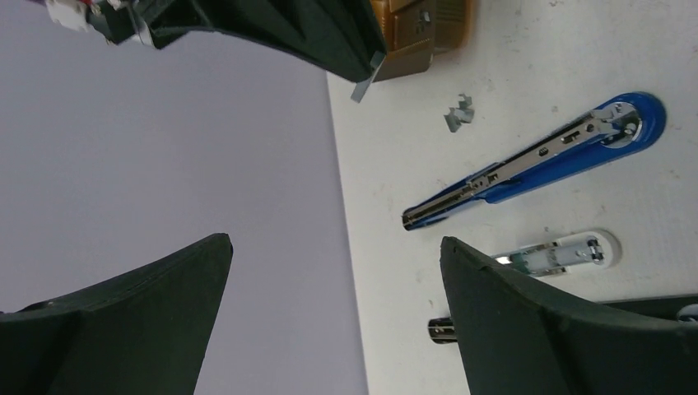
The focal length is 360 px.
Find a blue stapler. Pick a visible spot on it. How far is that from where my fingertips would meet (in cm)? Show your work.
Where the fingertips would meet: at (334, 242), depth ≈ 14.9 cm
Blue stapler: at (619, 127), depth ≈ 21.7 cm
Ahead = object depth − fingertip depth = 21.7 − 14.9 = 6.8 cm
Right of the fingertips ≈ 17.3 cm
Down from the fingertips ≈ -6.3 cm
Distance = √(ahead² + right² + down²) = √(6.8² + 17.3² + (-6.3)²) = 19.6 cm
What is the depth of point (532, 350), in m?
0.075
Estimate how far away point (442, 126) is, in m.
0.405
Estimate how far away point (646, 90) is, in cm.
21.2
